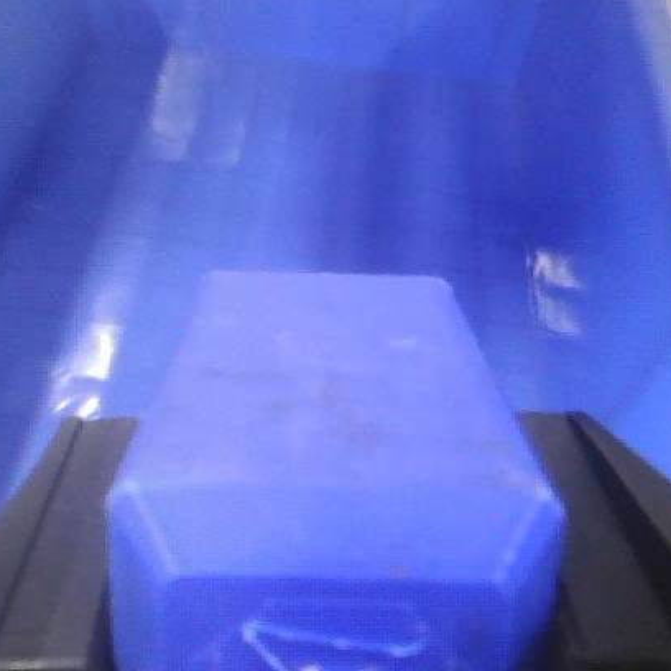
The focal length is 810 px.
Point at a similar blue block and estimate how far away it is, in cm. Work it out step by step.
Pixel: (333, 497)
Edge pixels: (122, 472), (540, 472)
Apparent size = 540 - 122 = 418 px
Actual size ≈ 3.7 cm
Distance = focal length * actual size / apparent size = 810 * 3.7 / 418 = 7.2 cm
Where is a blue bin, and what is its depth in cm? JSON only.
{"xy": [84, 96], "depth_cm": 55.6}
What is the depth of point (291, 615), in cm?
6.6
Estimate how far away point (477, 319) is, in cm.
45.0
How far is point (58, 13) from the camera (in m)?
0.525
